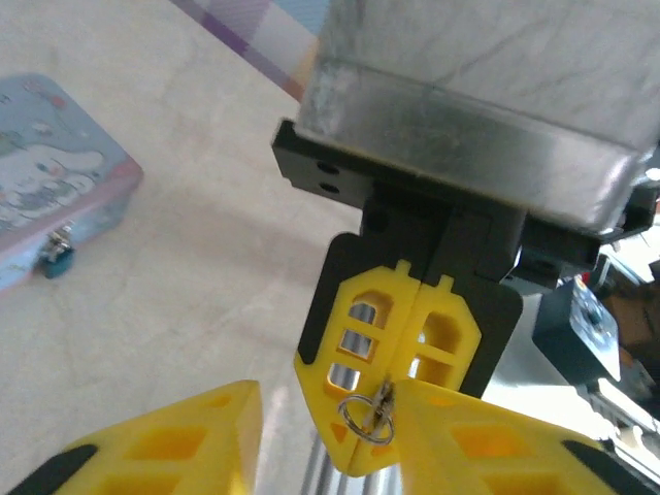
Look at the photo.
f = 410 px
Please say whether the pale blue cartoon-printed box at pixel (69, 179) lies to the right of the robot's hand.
no
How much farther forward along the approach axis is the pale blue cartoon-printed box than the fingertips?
9.6in
